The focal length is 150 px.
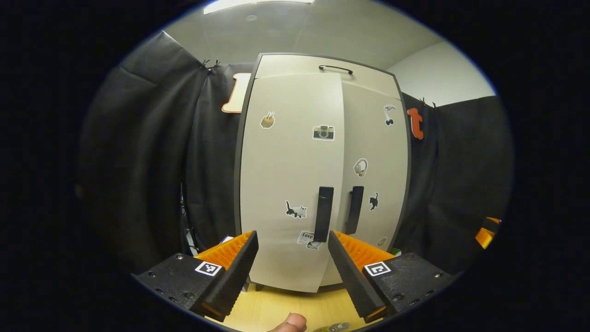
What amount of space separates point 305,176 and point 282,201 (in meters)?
0.087

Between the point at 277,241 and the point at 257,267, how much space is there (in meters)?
0.140

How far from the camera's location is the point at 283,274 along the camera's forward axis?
13.20 inches

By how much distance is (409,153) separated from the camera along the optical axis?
1.150ft

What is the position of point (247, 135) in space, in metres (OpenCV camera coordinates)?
(-0.116, -0.091, 0.340)

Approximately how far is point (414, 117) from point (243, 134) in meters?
1.101

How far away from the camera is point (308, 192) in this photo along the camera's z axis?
337 mm

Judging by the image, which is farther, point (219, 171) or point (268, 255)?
point (219, 171)

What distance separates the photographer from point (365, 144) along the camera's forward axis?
13.68 inches

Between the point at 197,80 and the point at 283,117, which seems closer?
the point at 283,117

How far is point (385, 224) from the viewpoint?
1.153ft

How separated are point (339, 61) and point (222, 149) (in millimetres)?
679

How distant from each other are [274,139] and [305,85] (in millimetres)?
188

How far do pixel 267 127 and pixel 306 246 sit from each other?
35.5cm

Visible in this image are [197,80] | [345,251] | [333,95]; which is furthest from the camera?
[197,80]

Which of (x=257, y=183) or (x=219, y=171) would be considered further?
(x=219, y=171)

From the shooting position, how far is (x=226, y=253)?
0.297ft

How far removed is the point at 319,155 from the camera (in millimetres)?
334

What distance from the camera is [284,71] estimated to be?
352 millimetres

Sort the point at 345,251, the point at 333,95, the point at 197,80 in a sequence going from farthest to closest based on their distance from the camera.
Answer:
the point at 197,80 > the point at 333,95 > the point at 345,251

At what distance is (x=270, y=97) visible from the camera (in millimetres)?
339

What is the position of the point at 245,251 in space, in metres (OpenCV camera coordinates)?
(-0.042, 0.081, 0.102)

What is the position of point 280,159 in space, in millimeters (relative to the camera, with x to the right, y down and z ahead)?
(-33, -21, 339)
